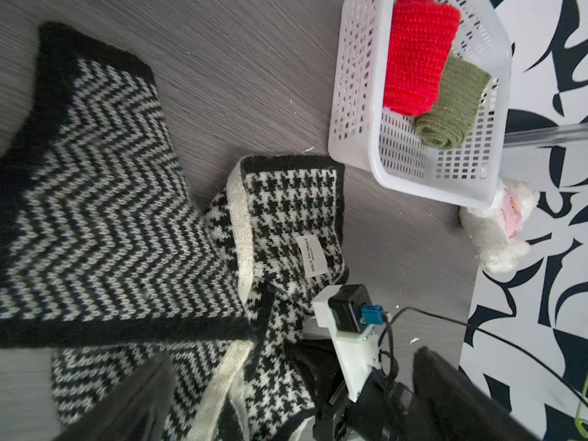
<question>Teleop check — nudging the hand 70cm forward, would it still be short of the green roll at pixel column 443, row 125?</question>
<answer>No.</answer>
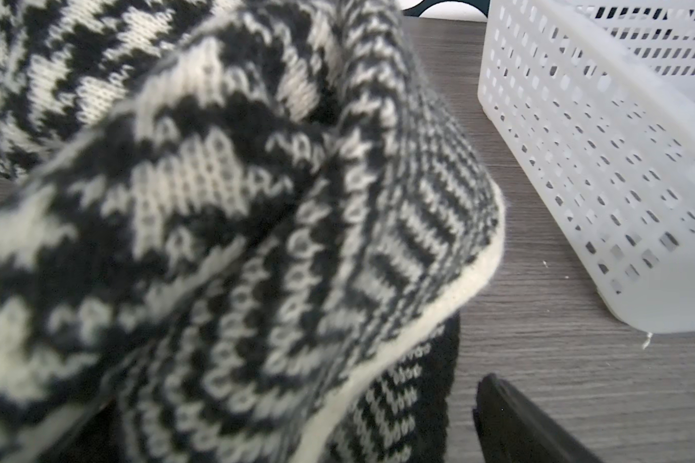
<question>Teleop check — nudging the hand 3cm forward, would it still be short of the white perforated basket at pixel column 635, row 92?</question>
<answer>Yes.</answer>
